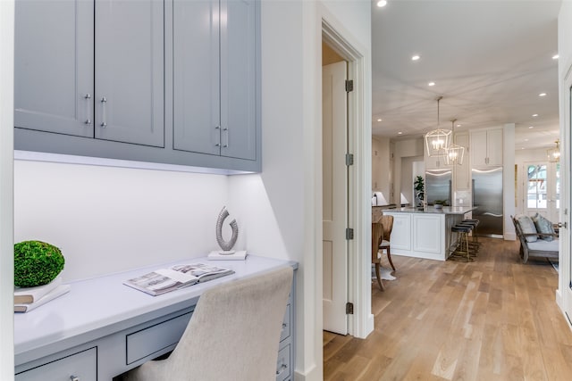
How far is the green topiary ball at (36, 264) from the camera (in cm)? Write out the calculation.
Opposite edges: (13, 262), (65, 262)
Physical span ≈ 18.5 cm
Apparent span = 65 - 13 = 52 px
Focal length ≈ 310 px
Depth = focal length × physical span / apparent span = 310 × 18.5 / 52 = 110.3 cm
